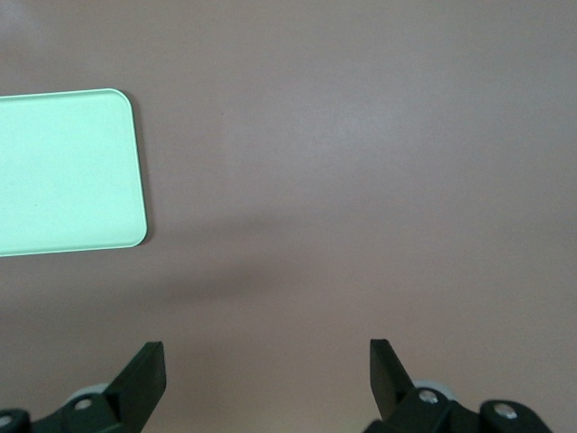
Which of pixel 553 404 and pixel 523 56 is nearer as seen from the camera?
pixel 523 56

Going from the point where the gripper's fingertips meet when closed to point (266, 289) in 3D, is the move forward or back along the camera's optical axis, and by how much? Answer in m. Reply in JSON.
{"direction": "forward", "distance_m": 0.457}

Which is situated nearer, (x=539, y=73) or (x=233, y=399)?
(x=539, y=73)

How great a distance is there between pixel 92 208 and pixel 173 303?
217 millimetres

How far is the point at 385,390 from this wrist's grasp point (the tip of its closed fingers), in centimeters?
5.9

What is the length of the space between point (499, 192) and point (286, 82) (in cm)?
40.8

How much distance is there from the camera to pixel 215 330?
632mm

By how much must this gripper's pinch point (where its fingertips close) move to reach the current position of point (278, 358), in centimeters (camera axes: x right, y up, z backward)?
(-1.2, -19.8, -47.5)

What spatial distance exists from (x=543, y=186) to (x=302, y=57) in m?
0.46

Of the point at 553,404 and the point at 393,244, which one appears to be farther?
the point at 553,404

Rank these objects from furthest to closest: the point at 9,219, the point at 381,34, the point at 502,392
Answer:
the point at 502,392
the point at 9,219
the point at 381,34

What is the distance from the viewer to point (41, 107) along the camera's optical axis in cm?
57.5

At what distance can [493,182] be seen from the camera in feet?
1.94

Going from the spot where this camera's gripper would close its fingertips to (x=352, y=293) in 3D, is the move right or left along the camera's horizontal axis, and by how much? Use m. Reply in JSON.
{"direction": "right", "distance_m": 0.121}

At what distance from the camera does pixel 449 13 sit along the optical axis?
0.55 metres

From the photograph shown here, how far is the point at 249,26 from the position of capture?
0.56 meters

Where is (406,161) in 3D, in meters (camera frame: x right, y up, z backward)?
(0.194, 0.096, -0.587)

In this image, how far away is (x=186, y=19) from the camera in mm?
557

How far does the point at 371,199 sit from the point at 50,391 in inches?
27.32

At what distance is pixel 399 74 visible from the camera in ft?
1.86

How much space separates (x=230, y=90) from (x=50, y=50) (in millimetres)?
301

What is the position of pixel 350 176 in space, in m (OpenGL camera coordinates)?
(0.101, 0.070, -0.591)

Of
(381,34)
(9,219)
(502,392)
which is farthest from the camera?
(502,392)

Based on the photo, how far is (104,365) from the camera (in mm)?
643

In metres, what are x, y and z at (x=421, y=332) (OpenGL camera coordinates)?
(0.237, -0.208, -0.630)

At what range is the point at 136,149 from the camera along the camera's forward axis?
0.59 meters

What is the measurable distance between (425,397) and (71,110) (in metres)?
0.67
